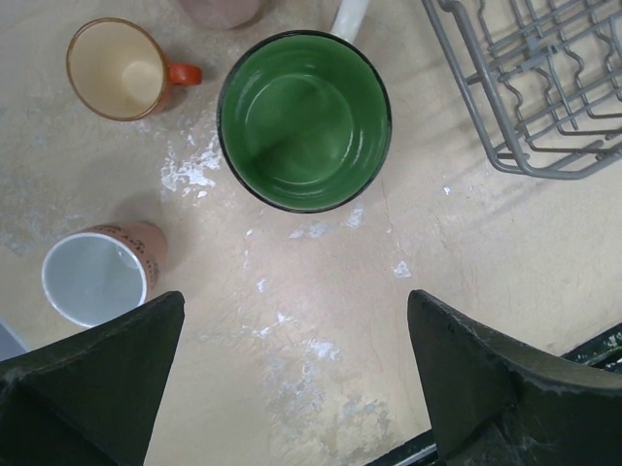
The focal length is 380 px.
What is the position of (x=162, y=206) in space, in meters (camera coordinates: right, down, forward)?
(-0.134, -0.026, 0.330)

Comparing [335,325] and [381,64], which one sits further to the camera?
[335,325]

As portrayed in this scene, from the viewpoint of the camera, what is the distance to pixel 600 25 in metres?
0.314

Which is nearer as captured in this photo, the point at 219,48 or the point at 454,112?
the point at 219,48

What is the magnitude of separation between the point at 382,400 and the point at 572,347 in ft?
0.692

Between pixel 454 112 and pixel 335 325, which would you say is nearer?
pixel 454 112

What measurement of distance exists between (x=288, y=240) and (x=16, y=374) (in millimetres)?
278

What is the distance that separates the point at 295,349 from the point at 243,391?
70 millimetres

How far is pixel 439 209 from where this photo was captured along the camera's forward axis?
349mm

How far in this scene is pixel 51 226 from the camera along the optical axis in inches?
12.85

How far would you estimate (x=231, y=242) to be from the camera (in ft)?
1.123

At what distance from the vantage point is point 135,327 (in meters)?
0.107

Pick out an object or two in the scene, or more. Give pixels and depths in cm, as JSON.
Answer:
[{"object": "counter", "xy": [466, 252], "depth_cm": 36.2}]

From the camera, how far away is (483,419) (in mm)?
85

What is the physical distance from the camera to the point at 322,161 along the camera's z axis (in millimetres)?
320

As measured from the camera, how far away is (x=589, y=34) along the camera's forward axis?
31.7 cm

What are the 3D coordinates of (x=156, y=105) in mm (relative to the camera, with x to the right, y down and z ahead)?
(-111, -91, 261)

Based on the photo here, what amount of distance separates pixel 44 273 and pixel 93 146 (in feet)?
0.394
